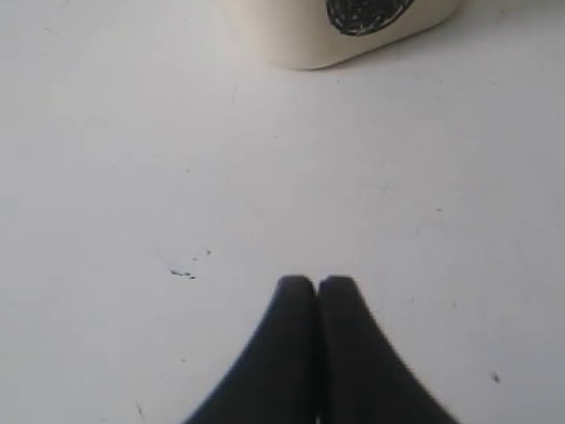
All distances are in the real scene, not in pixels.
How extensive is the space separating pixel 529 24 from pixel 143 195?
0.884ft

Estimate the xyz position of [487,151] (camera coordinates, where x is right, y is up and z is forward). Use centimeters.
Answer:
(10.8, 3.2, 35.8)

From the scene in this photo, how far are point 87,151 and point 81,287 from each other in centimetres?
11.4

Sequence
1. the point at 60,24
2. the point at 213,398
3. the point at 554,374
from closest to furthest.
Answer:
the point at 213,398
the point at 554,374
the point at 60,24

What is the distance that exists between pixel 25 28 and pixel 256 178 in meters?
0.312

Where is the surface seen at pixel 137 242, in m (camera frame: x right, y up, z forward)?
(-0.074, -0.015, 0.357)

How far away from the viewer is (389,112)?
0.398 metres

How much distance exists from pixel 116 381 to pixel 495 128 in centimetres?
22.9

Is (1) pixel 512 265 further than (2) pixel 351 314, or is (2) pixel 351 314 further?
(1) pixel 512 265

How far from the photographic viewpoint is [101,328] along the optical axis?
32.1 cm

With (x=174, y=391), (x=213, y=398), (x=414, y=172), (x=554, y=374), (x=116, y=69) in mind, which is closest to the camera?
(x=213, y=398)

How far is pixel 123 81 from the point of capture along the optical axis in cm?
48.0

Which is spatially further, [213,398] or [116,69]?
[116,69]

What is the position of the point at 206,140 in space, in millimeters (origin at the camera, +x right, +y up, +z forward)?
(-46, 43, 412)

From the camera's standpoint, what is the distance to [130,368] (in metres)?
0.302

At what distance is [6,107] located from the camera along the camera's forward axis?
19.09 inches

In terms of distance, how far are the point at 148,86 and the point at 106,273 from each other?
0.171 metres

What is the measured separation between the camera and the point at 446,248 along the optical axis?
0.315 m

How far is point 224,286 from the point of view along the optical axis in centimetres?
32.5

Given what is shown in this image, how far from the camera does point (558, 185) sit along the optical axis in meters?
0.330

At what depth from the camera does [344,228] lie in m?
0.337

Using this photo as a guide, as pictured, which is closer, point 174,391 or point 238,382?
point 238,382

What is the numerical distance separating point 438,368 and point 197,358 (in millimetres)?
99
